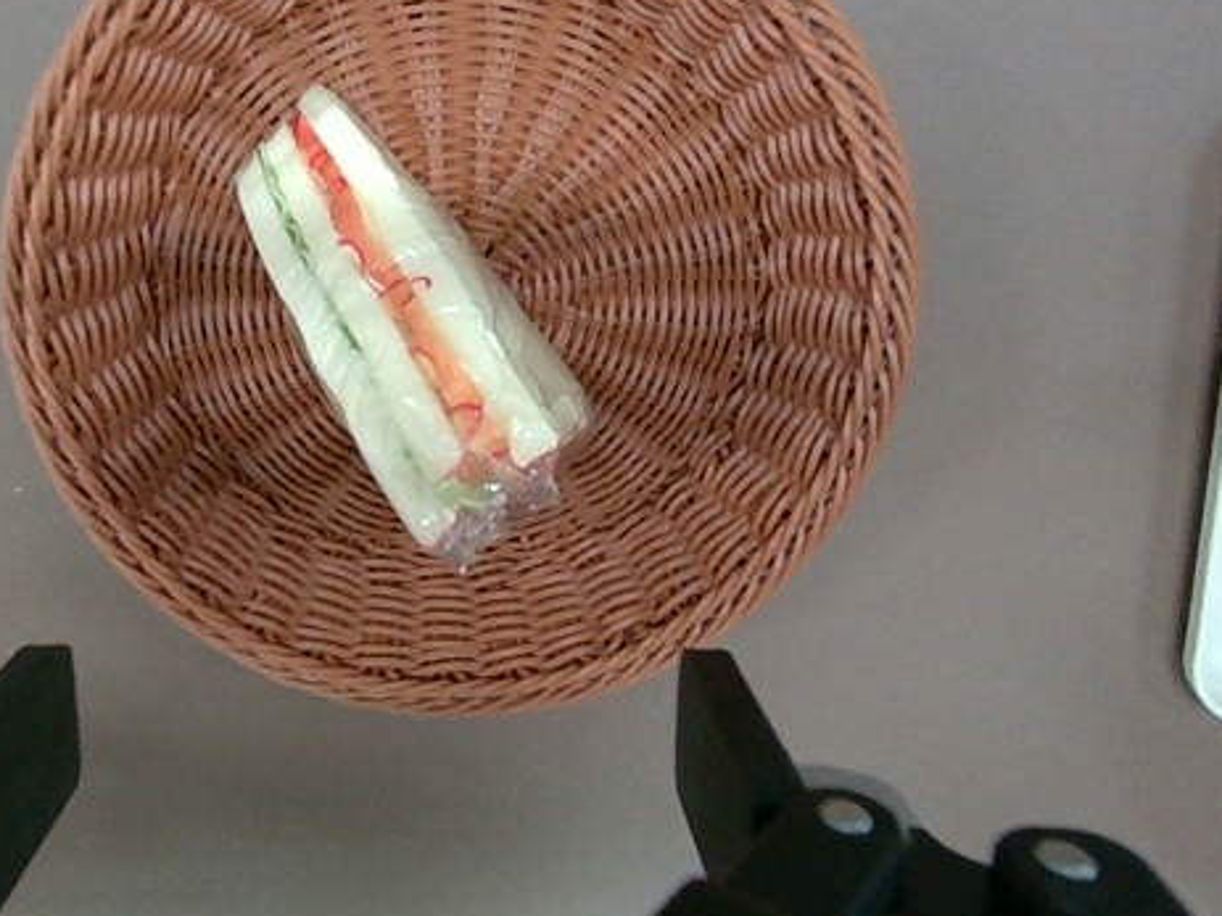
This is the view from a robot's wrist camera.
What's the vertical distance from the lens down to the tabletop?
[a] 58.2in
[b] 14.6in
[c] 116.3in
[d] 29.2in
b
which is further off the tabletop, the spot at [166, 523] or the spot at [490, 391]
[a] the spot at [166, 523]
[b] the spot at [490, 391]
b
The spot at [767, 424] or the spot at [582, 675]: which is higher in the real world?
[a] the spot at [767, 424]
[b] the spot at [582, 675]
b
